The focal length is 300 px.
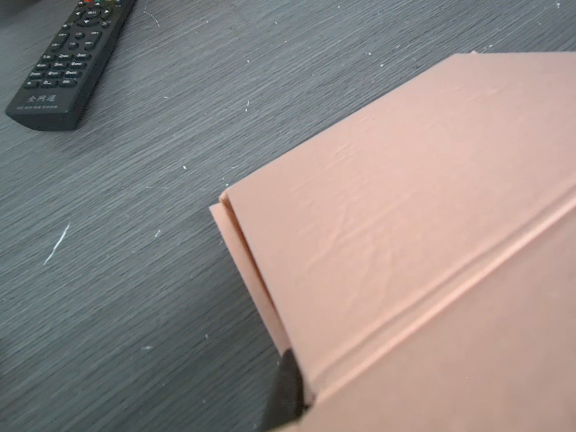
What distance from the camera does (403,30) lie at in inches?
8.69

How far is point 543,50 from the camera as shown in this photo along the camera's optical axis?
0.197 m

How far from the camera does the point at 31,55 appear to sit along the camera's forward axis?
0.264m

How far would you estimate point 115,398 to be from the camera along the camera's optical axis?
15.3cm

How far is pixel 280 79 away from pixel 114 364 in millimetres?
190

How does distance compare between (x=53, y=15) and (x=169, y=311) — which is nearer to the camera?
(x=169, y=311)

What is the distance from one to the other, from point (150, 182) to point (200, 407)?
0.406 ft

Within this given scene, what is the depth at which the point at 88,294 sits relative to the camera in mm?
175

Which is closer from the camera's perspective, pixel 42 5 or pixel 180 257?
pixel 180 257

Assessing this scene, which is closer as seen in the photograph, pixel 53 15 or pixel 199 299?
pixel 199 299

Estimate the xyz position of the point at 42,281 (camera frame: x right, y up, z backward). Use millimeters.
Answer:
(-138, -34, -182)

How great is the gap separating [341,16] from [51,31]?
0.844 feet

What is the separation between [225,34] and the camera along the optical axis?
0.799 ft

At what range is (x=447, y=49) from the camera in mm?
208

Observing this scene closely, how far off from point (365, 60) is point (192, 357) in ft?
0.681

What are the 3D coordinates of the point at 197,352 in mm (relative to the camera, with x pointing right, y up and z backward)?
(-44, -62, -155)

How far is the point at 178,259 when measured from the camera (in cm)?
17.5
